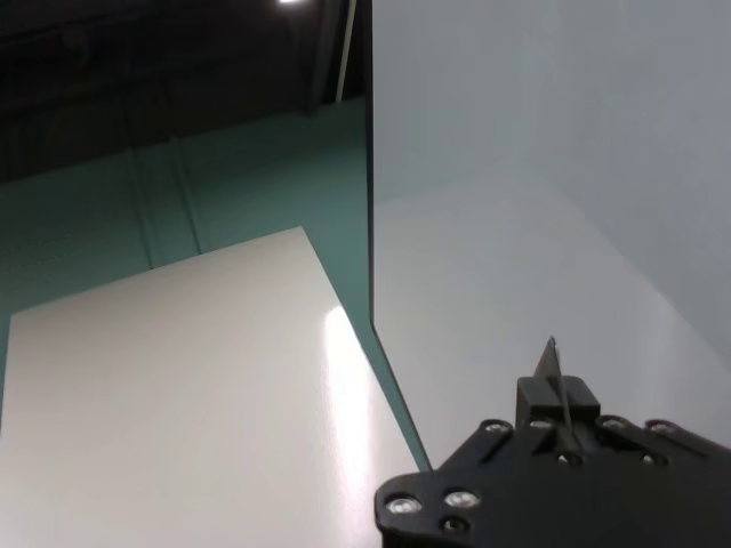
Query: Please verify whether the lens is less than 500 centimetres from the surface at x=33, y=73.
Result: Yes
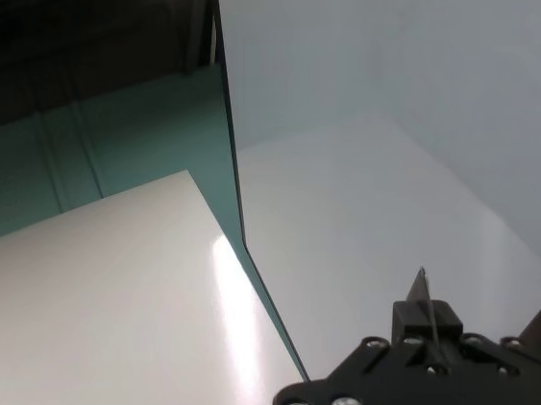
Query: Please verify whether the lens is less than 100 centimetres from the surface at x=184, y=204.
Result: No
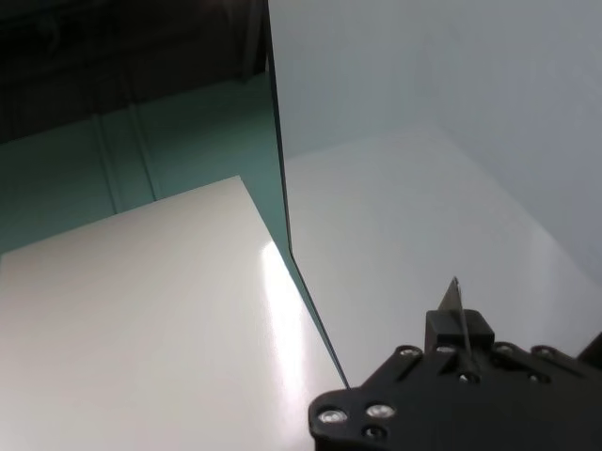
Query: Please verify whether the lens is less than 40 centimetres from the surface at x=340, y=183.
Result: No
